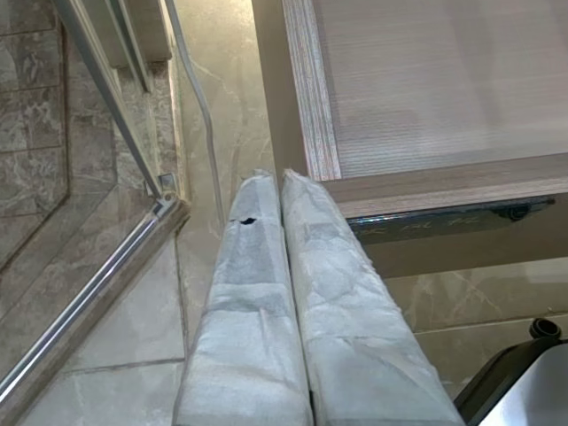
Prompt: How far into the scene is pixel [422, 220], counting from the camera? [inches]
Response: It's roughly 11.5 inches from the lens.

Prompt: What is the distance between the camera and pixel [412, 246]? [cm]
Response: Looks like 32.2 centimeters.

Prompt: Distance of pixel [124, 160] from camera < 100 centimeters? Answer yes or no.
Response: Yes

